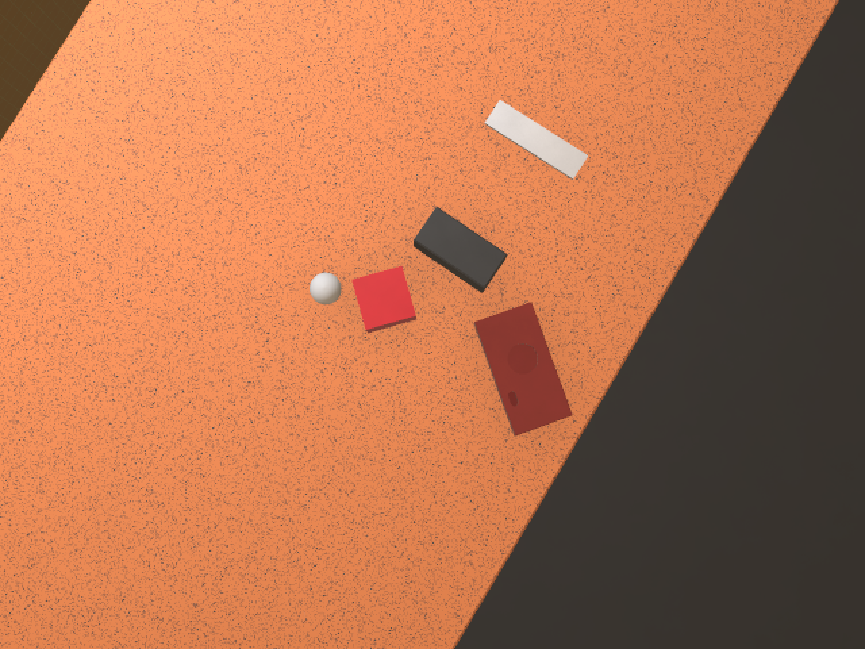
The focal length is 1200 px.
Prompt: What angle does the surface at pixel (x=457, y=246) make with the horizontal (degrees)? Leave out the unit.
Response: 0

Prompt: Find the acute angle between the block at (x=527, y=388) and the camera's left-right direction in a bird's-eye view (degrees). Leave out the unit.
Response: 70

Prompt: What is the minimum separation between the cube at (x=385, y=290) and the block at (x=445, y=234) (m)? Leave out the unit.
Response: 0.023

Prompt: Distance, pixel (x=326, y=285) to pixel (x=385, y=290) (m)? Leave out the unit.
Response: 0.053

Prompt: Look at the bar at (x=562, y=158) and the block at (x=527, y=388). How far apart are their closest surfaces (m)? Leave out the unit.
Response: 0.113

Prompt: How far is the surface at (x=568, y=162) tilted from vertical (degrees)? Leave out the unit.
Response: 90

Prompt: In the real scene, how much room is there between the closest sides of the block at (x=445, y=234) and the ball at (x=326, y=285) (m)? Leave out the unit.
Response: 0.069

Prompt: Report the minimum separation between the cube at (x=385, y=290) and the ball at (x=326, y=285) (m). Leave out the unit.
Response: 0.011

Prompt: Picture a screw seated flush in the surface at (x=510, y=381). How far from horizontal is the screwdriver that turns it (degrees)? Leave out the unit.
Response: 90

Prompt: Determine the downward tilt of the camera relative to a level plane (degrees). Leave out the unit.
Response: 86

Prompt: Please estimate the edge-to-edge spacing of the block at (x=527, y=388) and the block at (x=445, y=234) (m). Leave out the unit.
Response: 0.022

